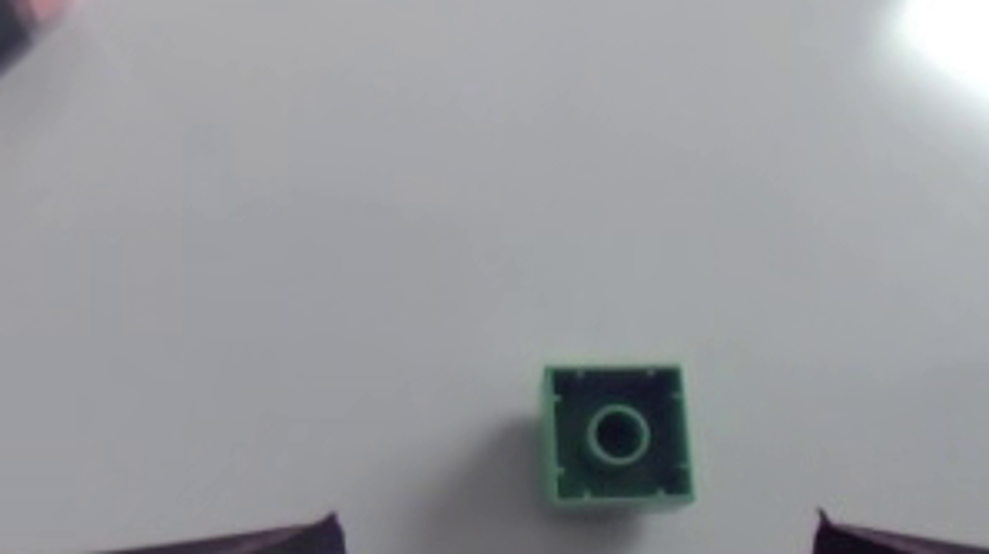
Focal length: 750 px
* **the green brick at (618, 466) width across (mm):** 33
